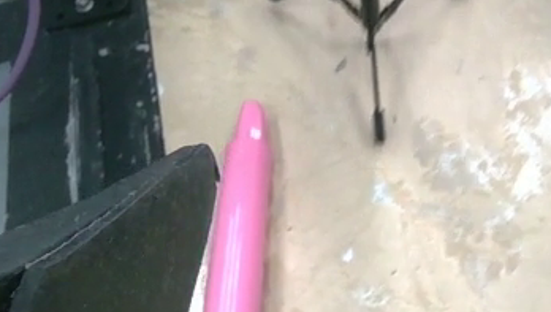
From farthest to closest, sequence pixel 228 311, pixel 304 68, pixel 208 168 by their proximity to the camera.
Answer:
pixel 304 68 > pixel 228 311 > pixel 208 168

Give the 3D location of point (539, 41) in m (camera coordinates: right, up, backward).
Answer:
(0.200, 0.086, -0.496)

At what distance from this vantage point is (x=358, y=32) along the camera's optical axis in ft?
1.766

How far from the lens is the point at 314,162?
1.629 feet

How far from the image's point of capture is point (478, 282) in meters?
0.429

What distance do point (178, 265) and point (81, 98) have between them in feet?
1.487

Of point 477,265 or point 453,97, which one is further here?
point 453,97

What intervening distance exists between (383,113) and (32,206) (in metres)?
0.253

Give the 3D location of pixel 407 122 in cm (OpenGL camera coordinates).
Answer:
(9.6, 2.4, -49.3)

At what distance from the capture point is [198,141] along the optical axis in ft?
1.728

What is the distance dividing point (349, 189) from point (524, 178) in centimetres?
12.1

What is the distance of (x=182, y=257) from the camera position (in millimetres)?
135

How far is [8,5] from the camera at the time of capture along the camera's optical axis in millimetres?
625

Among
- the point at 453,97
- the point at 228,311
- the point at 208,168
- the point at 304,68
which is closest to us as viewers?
the point at 208,168

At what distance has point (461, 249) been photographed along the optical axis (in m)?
0.441

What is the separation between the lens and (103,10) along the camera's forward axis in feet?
1.953

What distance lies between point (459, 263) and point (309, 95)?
0.169 meters

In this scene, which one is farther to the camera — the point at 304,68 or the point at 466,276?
the point at 304,68

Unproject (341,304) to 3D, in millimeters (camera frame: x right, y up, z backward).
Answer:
(43, -93, -446)

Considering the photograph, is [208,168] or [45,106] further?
[45,106]

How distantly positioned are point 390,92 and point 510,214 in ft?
0.422

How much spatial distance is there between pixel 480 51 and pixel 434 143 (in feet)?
0.283

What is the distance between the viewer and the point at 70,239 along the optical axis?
10.0 cm
